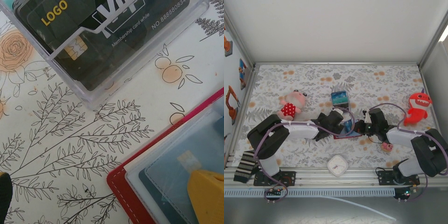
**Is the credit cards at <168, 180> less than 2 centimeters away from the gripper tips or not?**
No.

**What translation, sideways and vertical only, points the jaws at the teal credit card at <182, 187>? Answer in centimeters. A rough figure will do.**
4 centimeters right, 0 centimeters down.

